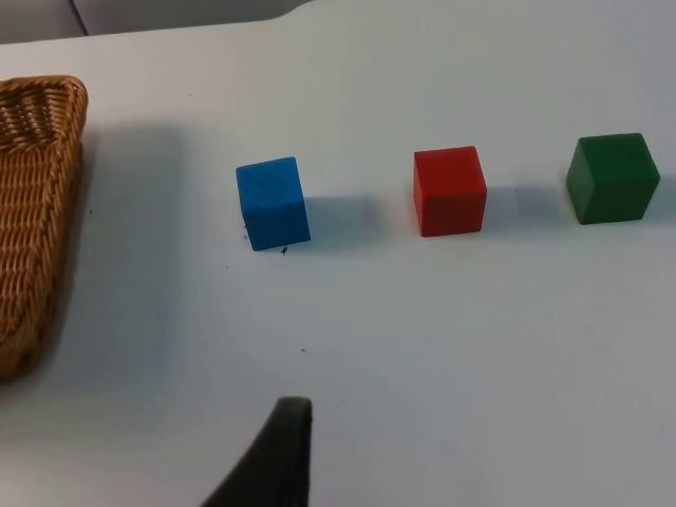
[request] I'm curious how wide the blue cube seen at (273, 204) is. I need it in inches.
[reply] 1.9 inches
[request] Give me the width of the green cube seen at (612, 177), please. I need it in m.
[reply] 0.074 meters
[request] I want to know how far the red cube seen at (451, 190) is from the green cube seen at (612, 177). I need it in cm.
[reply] 11.5 centimeters
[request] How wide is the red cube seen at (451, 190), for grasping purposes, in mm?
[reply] 57 millimeters
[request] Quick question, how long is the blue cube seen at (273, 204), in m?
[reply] 0.069 meters
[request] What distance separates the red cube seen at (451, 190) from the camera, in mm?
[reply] 478 millimeters
